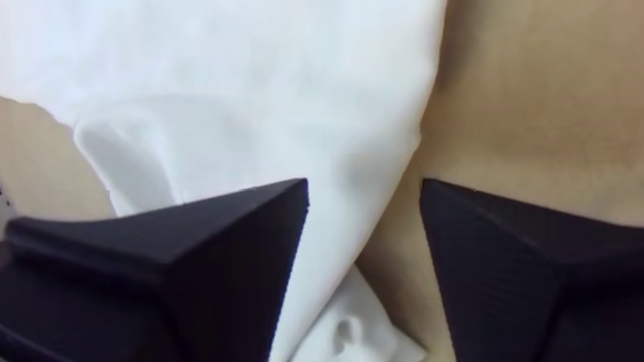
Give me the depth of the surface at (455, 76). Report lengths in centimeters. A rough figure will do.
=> Roughly 12 cm.
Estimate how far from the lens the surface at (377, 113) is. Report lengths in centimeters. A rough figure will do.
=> Roughly 13 cm.
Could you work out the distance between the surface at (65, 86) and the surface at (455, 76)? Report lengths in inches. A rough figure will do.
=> Roughly 9 in.
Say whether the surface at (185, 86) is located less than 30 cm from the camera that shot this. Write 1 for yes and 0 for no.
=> 1
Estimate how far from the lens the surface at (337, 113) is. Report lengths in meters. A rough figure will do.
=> Roughly 0.14 m.
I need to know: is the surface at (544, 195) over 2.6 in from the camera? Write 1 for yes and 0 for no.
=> 1
